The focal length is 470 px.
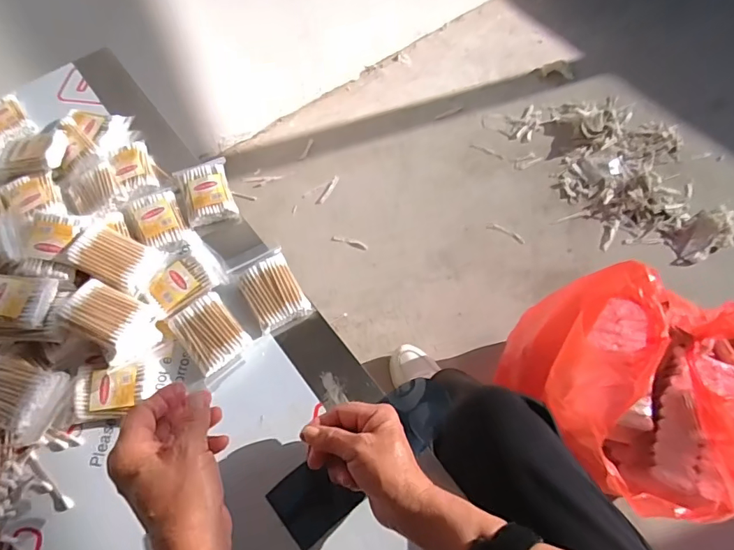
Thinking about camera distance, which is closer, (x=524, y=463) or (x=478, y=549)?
(x=478, y=549)

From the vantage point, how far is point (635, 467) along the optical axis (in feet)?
2.35

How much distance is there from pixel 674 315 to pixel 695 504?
0.847 feet

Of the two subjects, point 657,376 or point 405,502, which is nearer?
point 405,502

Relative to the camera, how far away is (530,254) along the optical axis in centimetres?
107.7

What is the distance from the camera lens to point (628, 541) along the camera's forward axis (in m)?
0.38

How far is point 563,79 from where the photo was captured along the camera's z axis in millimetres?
1288

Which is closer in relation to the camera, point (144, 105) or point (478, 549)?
point (478, 549)

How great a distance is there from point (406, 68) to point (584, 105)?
1.545ft

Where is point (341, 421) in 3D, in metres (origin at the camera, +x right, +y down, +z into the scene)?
(-0.023, 0.129, 0.412)

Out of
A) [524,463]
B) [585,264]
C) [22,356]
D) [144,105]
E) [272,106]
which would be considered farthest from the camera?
[272,106]

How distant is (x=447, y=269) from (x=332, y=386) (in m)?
0.62

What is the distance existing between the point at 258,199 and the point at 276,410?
2.365ft

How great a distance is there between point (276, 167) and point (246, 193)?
108 millimetres

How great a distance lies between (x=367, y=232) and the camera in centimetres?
107.6

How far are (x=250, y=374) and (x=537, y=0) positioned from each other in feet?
4.84

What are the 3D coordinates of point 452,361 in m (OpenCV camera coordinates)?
(0.164, 0.170, 0.926)

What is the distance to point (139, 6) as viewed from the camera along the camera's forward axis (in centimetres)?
80.9

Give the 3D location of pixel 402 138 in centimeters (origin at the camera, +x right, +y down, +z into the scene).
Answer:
(8.9, -35.1, 121.5)

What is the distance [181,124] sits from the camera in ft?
3.28

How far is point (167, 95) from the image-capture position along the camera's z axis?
939 millimetres

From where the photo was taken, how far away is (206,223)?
1.790 feet

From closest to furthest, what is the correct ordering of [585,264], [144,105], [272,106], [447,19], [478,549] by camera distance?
[478,549] < [144,105] < [585,264] < [272,106] < [447,19]
